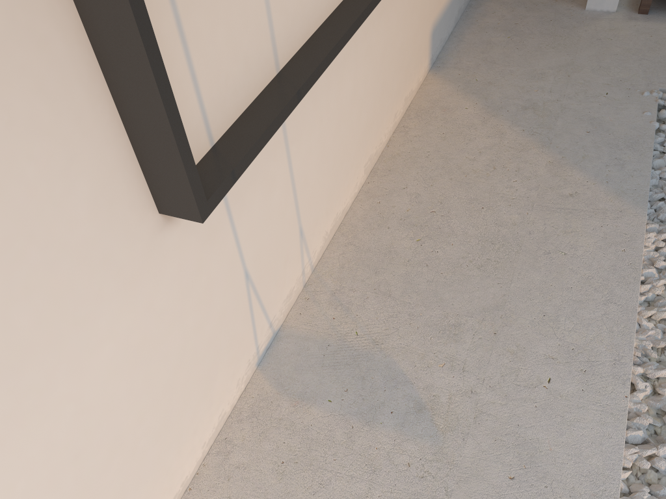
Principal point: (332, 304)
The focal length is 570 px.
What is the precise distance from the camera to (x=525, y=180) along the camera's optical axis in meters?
2.33

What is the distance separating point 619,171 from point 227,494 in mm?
1935

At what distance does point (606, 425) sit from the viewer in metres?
1.60

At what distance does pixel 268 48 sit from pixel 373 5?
1.69ft

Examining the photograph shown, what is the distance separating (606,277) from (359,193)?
0.98 metres

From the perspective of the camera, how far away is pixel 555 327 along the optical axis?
72.3 inches

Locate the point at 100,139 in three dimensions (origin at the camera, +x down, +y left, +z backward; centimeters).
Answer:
(-28, 40, -98)

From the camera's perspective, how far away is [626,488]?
1519 millimetres

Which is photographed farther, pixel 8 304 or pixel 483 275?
pixel 483 275

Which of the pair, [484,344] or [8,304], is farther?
[484,344]

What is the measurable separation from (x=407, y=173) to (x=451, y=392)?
1080 mm

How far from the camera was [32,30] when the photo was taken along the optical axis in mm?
811

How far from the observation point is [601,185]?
2267mm

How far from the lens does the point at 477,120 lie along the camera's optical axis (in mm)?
2631

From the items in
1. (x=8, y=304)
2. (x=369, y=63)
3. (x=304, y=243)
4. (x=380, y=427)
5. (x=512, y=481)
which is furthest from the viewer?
(x=369, y=63)

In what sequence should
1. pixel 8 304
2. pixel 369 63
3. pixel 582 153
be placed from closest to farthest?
pixel 8 304, pixel 369 63, pixel 582 153

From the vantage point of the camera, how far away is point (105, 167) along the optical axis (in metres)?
1.01

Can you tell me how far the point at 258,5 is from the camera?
130 centimetres

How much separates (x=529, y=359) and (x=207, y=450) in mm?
1003

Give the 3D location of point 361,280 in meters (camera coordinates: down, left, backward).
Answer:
(-0.08, -0.10, -2.04)

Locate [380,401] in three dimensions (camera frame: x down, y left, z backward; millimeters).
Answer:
(293, -141, -1711)

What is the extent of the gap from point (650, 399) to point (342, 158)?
1277 millimetres

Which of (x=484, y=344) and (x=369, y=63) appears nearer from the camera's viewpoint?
(x=484, y=344)
